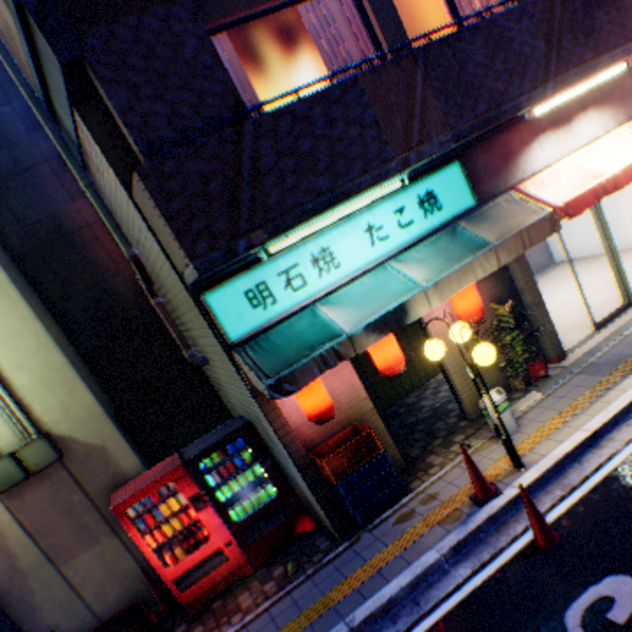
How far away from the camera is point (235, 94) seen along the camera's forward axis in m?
6.93

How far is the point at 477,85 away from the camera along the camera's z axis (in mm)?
7785

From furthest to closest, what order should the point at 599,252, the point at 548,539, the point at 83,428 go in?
the point at 599,252 > the point at 83,428 > the point at 548,539

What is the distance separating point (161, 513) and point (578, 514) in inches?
230

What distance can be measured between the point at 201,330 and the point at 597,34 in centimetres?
724

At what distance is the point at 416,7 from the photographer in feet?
31.4

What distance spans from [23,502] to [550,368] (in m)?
8.87

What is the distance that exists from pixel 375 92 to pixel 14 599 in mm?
8666

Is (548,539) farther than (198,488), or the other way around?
(198,488)

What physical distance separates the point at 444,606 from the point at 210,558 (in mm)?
3977

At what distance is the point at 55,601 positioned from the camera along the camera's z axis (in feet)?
28.1

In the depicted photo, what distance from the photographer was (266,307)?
781 centimetres

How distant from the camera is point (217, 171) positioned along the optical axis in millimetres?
6692

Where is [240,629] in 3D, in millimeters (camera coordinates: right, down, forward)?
(-1007, 4215, 7226)

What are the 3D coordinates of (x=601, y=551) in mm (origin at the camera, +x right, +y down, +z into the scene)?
(3022, 2491, 5337)

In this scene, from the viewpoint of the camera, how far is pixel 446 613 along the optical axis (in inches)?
225

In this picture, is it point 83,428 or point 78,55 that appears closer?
point 78,55

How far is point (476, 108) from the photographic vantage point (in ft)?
25.5

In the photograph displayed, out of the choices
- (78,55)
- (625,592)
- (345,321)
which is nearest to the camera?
(625,592)

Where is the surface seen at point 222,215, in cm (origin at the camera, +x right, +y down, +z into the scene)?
(-98, -106, 668)

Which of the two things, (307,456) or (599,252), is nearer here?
(307,456)

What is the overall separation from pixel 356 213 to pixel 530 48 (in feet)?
10.8

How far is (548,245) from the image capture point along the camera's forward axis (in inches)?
668
